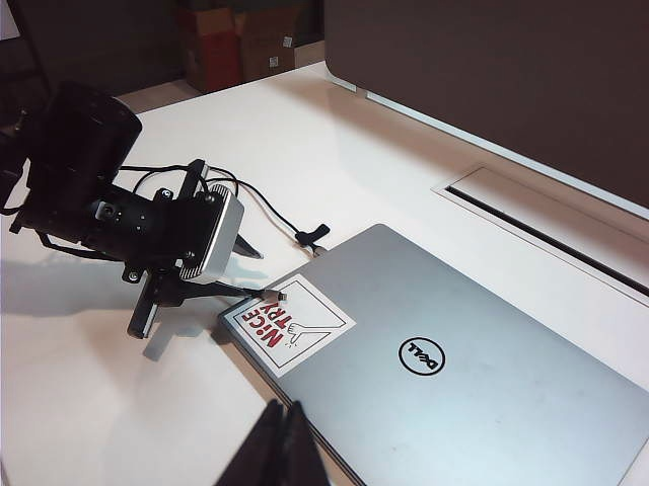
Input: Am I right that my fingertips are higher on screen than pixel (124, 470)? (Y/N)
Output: Y
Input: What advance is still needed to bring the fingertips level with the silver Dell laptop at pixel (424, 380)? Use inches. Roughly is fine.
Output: 8in
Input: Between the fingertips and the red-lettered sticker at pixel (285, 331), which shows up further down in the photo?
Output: the fingertips
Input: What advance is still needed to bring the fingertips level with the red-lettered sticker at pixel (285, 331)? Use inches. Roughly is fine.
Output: 10in
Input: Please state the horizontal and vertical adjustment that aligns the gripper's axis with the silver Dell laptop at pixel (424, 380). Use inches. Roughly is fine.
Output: 3in to the right, 9in down
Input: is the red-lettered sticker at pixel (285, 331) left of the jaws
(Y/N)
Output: Y
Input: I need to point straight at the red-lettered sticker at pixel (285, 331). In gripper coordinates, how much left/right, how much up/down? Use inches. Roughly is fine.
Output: 1in to the left, 8in down
